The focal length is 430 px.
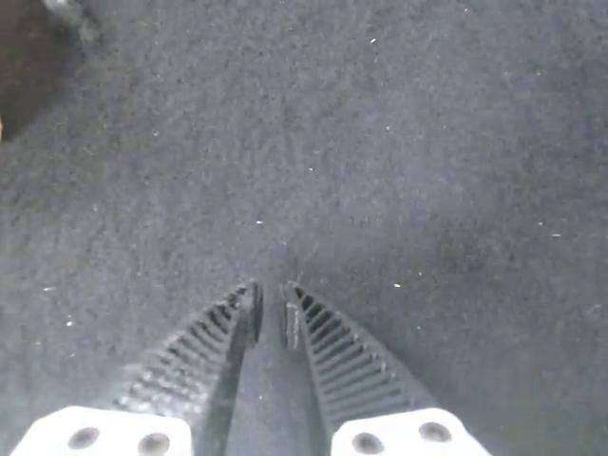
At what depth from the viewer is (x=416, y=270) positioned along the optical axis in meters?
0.15

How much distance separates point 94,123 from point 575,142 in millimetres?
164

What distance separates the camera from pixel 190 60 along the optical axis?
0.15 metres

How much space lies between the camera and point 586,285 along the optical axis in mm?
142

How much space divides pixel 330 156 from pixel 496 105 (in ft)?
0.19

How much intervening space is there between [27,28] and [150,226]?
8.0 cm

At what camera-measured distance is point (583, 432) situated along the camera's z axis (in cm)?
14.1

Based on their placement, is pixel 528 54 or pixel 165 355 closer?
pixel 165 355

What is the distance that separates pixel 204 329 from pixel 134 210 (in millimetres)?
63

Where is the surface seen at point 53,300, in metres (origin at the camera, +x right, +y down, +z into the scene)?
(-0.085, 0.027, 0.150)

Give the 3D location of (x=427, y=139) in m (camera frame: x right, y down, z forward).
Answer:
(0.044, -0.028, 0.148)

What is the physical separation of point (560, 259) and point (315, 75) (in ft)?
0.34

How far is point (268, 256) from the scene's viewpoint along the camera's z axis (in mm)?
148

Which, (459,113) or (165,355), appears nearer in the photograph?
(165,355)

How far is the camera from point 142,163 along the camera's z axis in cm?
15.2

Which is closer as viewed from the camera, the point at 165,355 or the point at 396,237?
the point at 165,355

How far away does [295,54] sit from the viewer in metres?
0.15

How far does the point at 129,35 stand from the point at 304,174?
0.262 ft

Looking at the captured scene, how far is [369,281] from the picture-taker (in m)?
0.15

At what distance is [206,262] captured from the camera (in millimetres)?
149

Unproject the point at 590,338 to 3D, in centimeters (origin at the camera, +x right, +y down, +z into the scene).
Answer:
(9.6, 3.8, 14.2)
